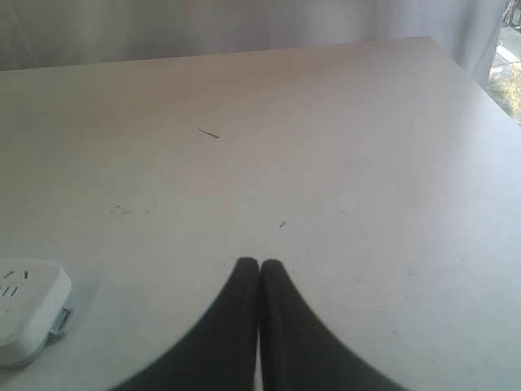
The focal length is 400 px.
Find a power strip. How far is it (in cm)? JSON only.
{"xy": [28, 308], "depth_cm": 24.8}
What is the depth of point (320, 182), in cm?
37.2
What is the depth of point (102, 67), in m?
0.66
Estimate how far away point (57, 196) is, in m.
0.40
